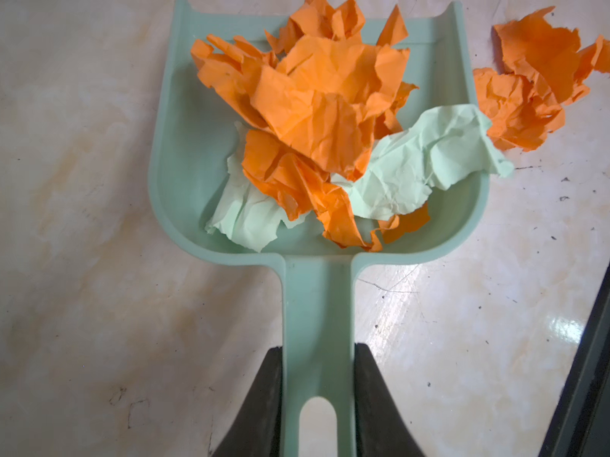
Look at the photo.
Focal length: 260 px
**Question:** Please report the distance between the lens and the teal dustpan at column 181, row 158.
**Answer:** It's 115 millimetres away.

**Question:** Hey, which is nearer the camera, the spot at column 284, row 359 or the spot at column 599, row 422?
**Answer:** The closer one is the spot at column 284, row 359.

**Question:** The spot at column 316, row 33 nearer to the lens than the spot at column 207, row 23? (yes/no)
**Answer:** yes

**Question:** Would the spot at column 350, row 15 be more than 200 millimetres from the camera in this shot? (yes/no)
**Answer:** no

**Question:** What distance separates the spot at column 281, row 238 from the camera?
**Answer:** Roughly 124 millimetres from the viewpoint.

